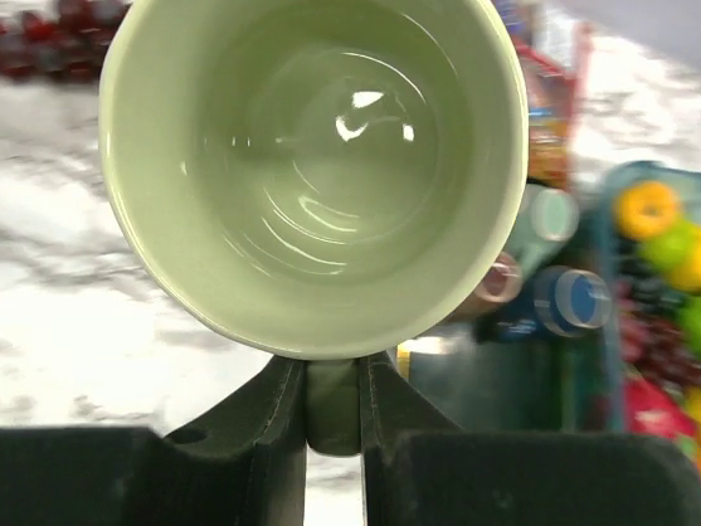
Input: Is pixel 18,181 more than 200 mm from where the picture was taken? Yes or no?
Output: Yes.
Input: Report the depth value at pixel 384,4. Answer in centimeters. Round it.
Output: 12 cm.
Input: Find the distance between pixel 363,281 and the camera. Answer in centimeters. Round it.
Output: 14 cm.
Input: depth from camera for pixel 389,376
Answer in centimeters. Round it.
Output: 10 cm.
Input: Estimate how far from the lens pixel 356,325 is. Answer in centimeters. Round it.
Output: 12 cm.
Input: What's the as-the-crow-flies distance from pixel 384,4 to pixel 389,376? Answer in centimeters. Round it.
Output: 9 cm.
